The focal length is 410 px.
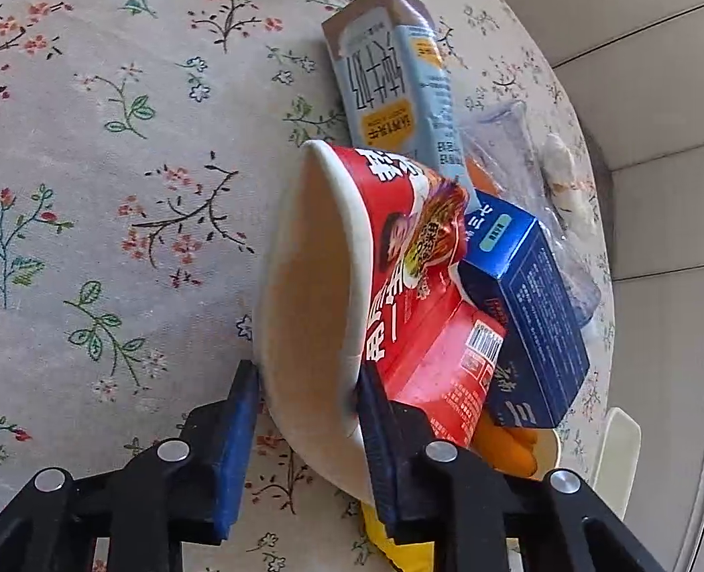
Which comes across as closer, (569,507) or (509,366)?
(569,507)

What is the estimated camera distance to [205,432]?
8.1 cm

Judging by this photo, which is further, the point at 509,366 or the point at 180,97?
the point at 509,366

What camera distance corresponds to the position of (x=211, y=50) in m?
0.159

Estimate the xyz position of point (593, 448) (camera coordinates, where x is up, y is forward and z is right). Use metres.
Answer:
(-0.173, 0.364, 0.263)

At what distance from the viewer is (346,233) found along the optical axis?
10.1 centimetres

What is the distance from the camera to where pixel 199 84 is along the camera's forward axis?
15.5cm

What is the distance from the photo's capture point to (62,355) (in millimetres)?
116

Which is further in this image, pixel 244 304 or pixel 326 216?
pixel 244 304

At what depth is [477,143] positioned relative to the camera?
10.04 inches

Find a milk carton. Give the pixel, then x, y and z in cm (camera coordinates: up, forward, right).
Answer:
(398,83), at (8.5, 15.9, 2.1)

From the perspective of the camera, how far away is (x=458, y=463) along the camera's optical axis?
0.075 meters

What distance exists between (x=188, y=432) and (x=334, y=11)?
0.230 m

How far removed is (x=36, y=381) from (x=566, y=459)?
15.54 inches

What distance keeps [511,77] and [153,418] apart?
361 millimetres

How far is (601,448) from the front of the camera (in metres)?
0.375

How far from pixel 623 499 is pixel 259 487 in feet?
1.994

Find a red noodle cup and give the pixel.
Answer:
[378, 298]

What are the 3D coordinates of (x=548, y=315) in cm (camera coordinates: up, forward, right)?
(-1.6, 19.6, 10.2)
